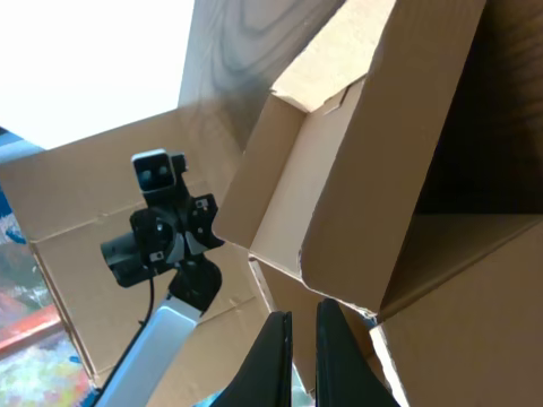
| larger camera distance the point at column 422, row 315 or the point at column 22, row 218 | the point at column 22, row 218 |
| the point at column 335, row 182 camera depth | 11.9 centimetres |
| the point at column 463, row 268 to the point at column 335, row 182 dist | 6.3 centimetres |
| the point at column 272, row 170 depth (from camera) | 30.1 centimetres |
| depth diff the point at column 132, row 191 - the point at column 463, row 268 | 89.9 centimetres |
